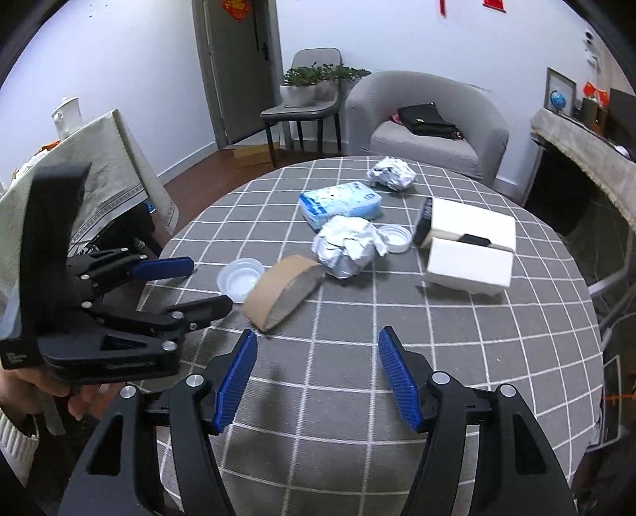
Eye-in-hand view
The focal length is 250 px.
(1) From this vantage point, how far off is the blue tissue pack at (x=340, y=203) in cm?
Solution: about 23.0 centimeters
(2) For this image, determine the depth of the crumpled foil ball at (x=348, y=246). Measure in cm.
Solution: about 16.6 centimeters
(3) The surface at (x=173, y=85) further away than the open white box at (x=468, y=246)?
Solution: yep
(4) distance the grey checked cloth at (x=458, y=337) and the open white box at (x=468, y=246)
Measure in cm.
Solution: about 6.6 centimeters
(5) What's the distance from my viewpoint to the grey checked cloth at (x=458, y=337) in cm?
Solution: about 14.8 centimeters
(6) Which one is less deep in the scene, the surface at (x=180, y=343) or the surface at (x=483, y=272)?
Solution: the surface at (x=180, y=343)
